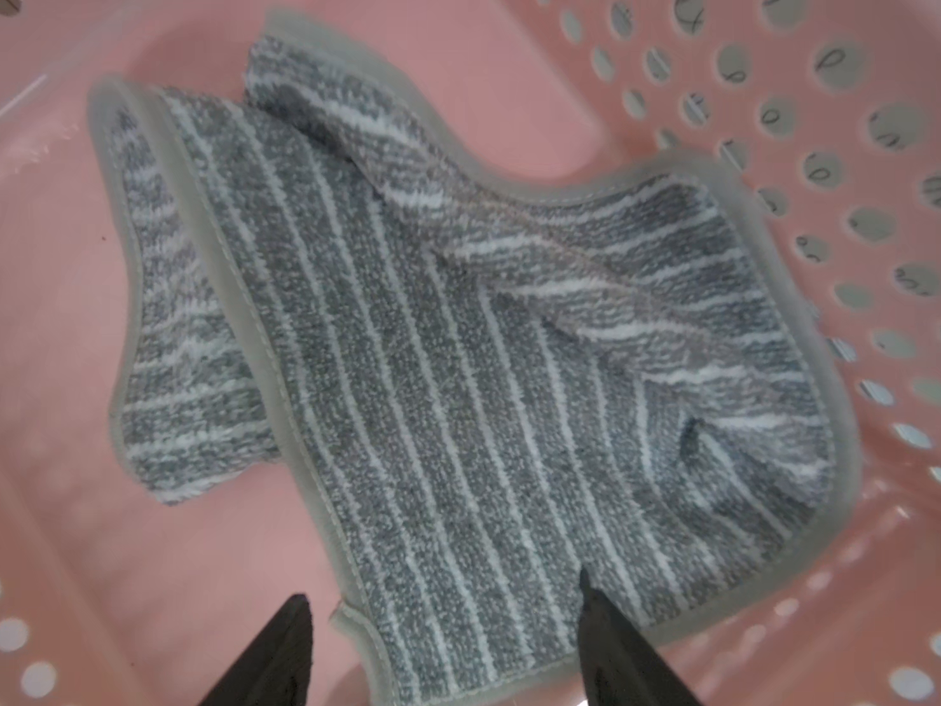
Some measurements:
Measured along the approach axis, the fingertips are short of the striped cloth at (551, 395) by 5 cm.
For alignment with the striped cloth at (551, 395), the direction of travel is right.
